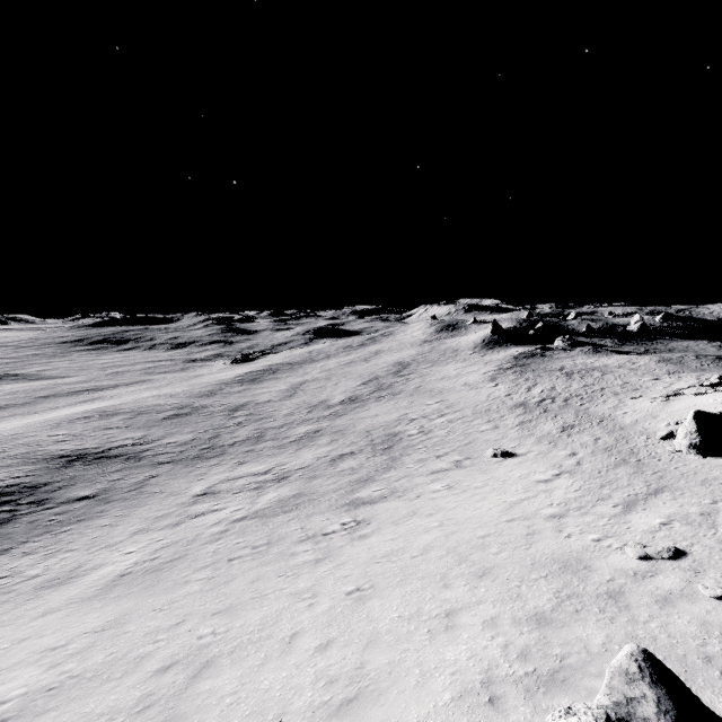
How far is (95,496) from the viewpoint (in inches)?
981

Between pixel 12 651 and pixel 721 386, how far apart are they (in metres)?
40.6

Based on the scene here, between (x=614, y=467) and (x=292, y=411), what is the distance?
35159 mm

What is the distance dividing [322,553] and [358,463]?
13732 millimetres

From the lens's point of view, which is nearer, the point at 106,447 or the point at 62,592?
the point at 62,592

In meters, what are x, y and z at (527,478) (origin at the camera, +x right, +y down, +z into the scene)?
(9.11, 6.45, 19.77)

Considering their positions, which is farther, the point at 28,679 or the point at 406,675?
the point at 28,679

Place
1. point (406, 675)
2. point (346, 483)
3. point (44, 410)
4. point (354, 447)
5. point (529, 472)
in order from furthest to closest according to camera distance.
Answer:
point (44, 410), point (354, 447), point (346, 483), point (529, 472), point (406, 675)

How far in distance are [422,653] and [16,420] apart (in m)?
71.7

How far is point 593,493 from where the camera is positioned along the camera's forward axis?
16.4 m

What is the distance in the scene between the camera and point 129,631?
11.3 meters

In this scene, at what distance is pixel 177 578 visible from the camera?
14.5 meters

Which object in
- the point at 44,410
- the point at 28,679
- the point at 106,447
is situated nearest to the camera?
the point at 28,679

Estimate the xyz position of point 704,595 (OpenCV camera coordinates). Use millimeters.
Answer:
(8267, 5633, 8688)

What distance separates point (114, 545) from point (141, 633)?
9.97m

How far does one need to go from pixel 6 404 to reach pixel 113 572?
8263cm

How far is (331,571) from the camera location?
1295 cm

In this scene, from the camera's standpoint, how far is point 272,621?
10.6 m

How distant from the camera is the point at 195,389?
65875 mm

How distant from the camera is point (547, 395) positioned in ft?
119

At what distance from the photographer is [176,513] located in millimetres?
22062

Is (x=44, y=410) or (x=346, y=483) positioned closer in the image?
(x=346, y=483)

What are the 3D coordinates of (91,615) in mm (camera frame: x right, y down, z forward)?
(-9485, 8968, 12727)
